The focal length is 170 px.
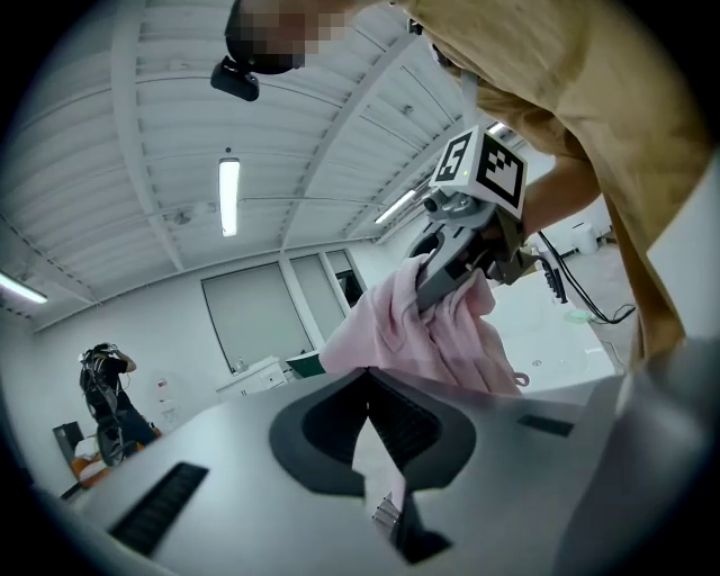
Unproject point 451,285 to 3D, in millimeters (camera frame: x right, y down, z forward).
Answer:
(77, -1, 140)

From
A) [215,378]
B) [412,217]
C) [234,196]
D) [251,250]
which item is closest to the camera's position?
[234,196]

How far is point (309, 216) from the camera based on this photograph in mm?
2956

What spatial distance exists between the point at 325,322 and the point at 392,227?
10.415ft

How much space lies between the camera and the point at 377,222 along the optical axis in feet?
12.576

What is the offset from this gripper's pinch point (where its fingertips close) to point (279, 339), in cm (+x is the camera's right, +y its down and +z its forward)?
(-162.1, 94.9, 285.4)

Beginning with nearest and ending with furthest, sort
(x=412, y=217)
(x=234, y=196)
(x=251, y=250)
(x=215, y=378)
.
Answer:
(x=234, y=196)
(x=215, y=378)
(x=251, y=250)
(x=412, y=217)

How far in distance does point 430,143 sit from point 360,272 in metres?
3.287

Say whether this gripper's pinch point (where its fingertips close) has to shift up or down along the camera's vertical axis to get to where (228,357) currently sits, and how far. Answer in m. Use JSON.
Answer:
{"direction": "down", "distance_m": 1.151}

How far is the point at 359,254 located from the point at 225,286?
333.8 centimetres

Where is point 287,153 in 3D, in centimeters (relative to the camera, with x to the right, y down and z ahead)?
(-88.0, -152.8, 155.3)

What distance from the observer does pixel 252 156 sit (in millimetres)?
1362

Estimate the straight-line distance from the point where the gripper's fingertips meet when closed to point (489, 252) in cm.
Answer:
14.1

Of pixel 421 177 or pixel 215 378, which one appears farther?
pixel 421 177

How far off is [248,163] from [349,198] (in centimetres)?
191.1

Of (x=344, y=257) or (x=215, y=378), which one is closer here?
(x=215, y=378)

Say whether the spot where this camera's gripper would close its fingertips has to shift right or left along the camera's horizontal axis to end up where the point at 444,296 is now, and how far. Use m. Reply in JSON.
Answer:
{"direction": "right", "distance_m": 0.065}

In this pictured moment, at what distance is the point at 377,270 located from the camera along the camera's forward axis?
497.9 cm

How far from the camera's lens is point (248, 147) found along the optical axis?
1233 mm

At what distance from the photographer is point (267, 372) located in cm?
216.2

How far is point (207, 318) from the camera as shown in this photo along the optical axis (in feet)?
7.436

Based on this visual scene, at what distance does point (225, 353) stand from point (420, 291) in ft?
11.251

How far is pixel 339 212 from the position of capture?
10.775 ft

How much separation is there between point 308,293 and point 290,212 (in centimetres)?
173.9

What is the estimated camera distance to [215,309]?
2.421 metres

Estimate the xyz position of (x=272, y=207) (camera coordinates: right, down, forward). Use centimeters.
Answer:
(-140.1, -121.5, 228.2)

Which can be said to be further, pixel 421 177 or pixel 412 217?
pixel 412 217
